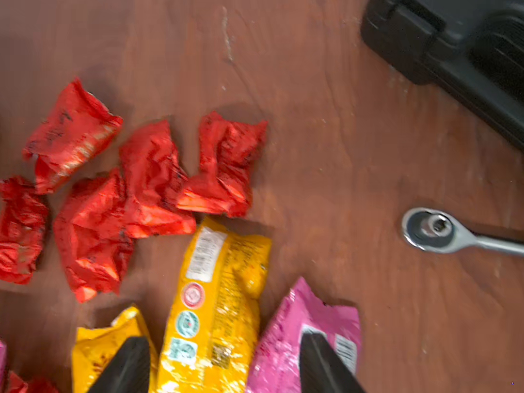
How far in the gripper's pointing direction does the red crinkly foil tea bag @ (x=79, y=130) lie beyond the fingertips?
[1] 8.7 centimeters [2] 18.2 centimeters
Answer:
[2] 18.2 centimeters
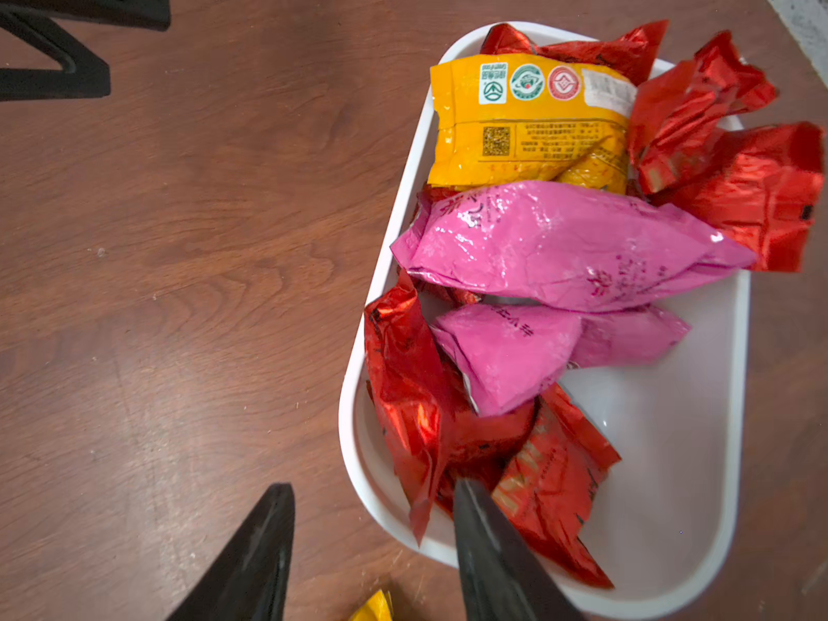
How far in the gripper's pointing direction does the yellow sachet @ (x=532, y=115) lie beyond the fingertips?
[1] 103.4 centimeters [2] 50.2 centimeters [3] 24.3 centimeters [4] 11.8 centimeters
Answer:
[4] 11.8 centimeters
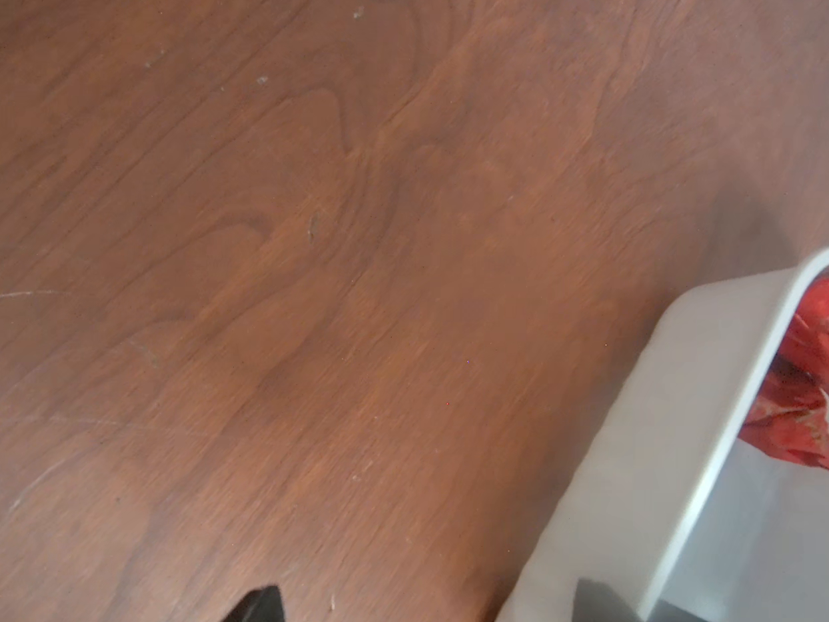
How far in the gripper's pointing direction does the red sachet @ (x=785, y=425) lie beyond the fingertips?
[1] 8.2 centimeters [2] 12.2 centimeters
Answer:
[2] 12.2 centimeters
